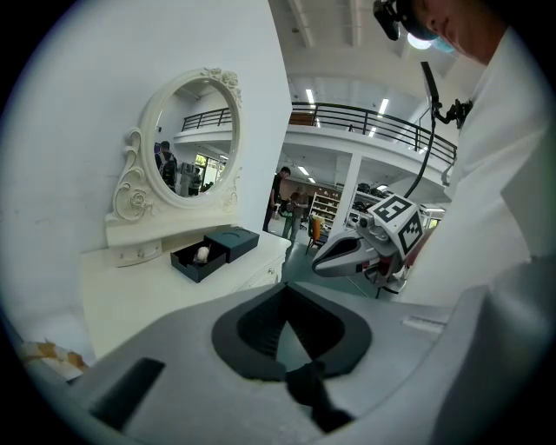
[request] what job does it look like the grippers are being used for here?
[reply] Probably handling the small item and the dark box on the white dressing table.
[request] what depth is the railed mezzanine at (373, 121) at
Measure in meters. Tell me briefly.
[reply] It's about 2.28m away.
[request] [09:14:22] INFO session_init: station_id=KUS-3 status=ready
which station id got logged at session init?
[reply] KUS-3
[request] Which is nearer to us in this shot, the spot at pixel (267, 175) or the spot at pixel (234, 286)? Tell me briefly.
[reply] the spot at pixel (234, 286)
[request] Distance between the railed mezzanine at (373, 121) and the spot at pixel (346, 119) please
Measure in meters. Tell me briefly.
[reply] I get 0.66m.
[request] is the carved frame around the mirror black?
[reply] No, the carved mirror frame is white or cream.
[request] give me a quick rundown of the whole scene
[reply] A fisheye view over a grey gripper shows a white vanity with an ornate mirror and an open dark box on top. A person in white stands close on the right, near a second gripper with black-and-white markers. Behind them is a large hall with more people, shelves and a railed upper level.
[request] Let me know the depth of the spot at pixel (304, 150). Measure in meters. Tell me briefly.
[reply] Somewhere near 3.29m.
